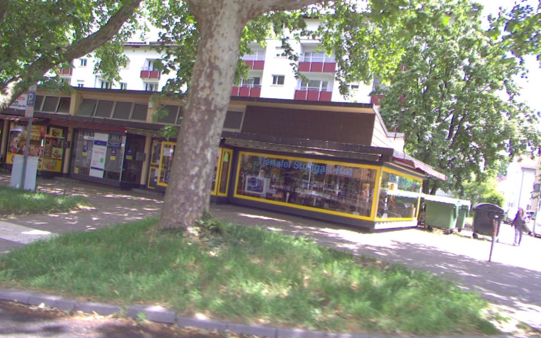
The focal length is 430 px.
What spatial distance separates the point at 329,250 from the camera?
8.61 meters

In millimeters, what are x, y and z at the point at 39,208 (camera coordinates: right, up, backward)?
(-5131, -855, -9507)

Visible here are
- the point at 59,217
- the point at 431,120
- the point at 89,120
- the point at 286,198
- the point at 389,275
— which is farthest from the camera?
the point at 431,120

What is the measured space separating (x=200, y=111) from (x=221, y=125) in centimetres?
42

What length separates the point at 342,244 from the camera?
33.9 ft

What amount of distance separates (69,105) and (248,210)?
11.2 metres

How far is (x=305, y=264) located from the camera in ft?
21.3

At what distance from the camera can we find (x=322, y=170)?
14184 millimetres

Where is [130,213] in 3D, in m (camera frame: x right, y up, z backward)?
(-3.59, -1.10, -10.98)

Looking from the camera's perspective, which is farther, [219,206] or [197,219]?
[219,206]

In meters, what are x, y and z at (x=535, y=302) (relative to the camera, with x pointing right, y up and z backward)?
(4.62, -2.23, -7.42)

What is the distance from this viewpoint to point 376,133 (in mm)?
14862

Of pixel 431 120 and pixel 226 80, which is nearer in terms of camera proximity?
pixel 226 80

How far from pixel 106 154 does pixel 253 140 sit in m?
6.97

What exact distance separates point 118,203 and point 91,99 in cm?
887

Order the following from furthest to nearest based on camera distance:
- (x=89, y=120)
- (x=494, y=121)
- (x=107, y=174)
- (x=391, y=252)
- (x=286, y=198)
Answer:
(x=494, y=121) → (x=107, y=174) → (x=89, y=120) → (x=286, y=198) → (x=391, y=252)

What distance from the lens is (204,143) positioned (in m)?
6.98

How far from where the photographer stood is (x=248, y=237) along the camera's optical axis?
8121 millimetres

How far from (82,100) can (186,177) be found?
15345mm

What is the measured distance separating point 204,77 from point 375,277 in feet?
13.3

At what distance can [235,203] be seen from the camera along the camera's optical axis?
52.1ft

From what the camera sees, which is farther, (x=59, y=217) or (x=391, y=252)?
(x=391, y=252)

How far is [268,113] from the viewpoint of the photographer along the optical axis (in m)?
16.1
